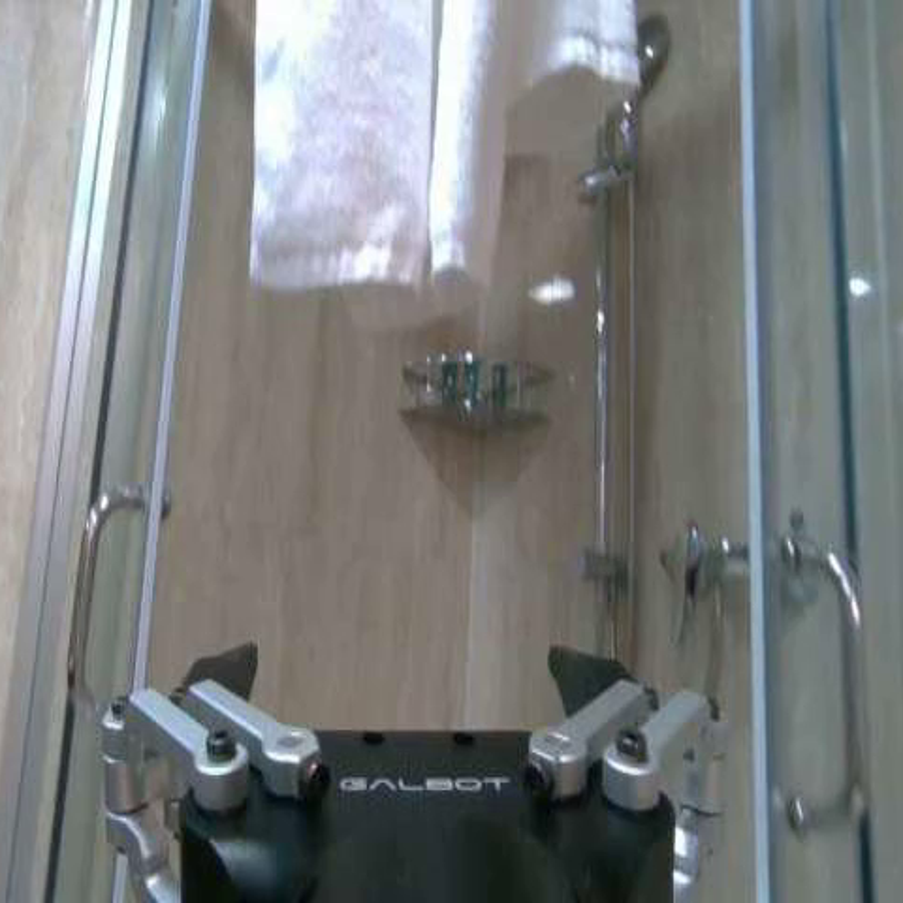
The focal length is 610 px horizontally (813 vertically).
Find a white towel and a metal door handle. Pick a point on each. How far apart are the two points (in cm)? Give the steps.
White towel: at (343, 66), depth ≈ 33.9 cm
Metal door handle: at (800, 554), depth ≈ 44.1 cm
Difference in the image plane ≈ 38.9 cm
Depth difference = 44.1 - 33.9 = 10.2 cm
Distance = sqrt(difference in the image plane^2 + depth difference^2) = sqrt(38.9^2 + 10.2^2) = 40.2 cm
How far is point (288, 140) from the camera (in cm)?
34.8
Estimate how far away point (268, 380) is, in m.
1.128
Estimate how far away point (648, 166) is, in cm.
106.7
